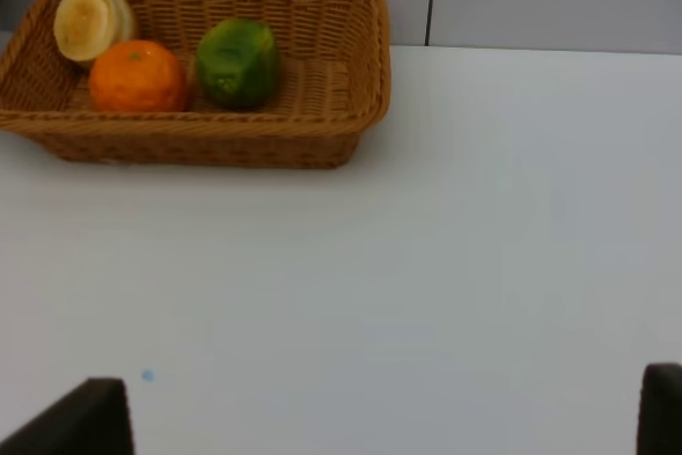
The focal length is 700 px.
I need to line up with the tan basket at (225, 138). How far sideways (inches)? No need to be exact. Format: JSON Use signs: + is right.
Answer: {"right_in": -4}
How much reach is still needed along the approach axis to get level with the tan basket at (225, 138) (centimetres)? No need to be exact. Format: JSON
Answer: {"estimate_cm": 38}
